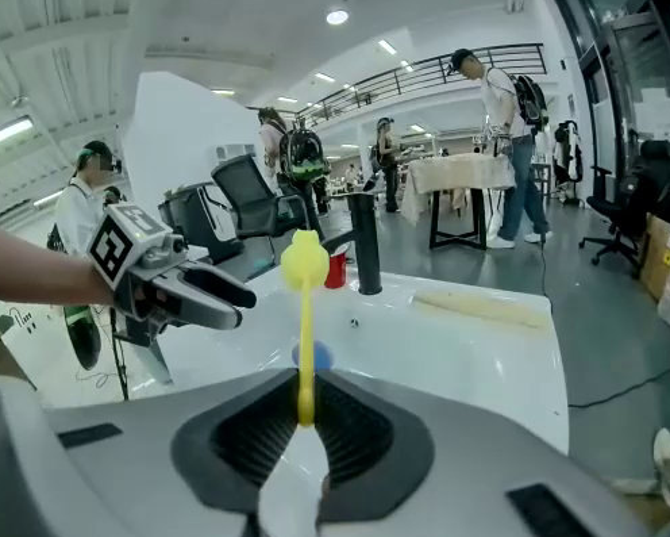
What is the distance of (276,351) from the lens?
0.967 ft

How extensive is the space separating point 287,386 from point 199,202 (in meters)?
2.669

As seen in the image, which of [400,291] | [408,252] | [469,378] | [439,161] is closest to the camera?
[469,378]

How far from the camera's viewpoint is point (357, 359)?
260 millimetres

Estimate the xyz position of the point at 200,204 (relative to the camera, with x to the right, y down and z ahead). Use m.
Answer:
(-1.603, -0.780, 2.073)

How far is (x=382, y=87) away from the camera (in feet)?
13.784

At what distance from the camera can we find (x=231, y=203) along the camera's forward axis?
57.66 inches

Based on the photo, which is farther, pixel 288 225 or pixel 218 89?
pixel 218 89

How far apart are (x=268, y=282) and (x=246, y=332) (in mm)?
178

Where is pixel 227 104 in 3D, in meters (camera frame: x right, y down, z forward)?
(-2.078, -3.355, 3.104)

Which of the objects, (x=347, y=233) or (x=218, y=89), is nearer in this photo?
(x=347, y=233)

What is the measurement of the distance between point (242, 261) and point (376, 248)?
2175 mm

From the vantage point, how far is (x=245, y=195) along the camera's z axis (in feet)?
4.423

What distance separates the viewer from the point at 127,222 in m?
0.141

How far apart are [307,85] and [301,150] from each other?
18.900 feet

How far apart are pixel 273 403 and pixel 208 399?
29 millimetres

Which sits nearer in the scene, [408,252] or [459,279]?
[459,279]

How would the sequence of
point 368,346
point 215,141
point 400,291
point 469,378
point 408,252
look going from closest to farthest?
point 469,378 → point 368,346 → point 400,291 → point 408,252 → point 215,141

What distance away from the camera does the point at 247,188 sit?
1295 mm

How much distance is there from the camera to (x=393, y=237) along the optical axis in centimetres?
223.0

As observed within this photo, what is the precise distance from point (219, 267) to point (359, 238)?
7.728 feet

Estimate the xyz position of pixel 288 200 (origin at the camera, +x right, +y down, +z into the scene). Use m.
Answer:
(-0.341, -0.506, 1.442)

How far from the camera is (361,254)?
35.4 cm
